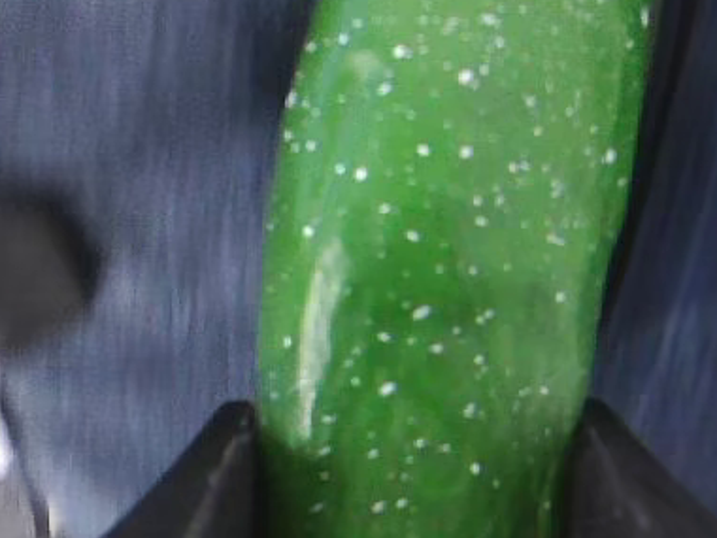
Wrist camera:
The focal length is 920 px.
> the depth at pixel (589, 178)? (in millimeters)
99
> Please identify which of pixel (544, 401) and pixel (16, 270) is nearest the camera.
pixel (544, 401)
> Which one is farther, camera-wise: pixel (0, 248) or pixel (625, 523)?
pixel (0, 248)
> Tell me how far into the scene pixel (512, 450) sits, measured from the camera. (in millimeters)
98
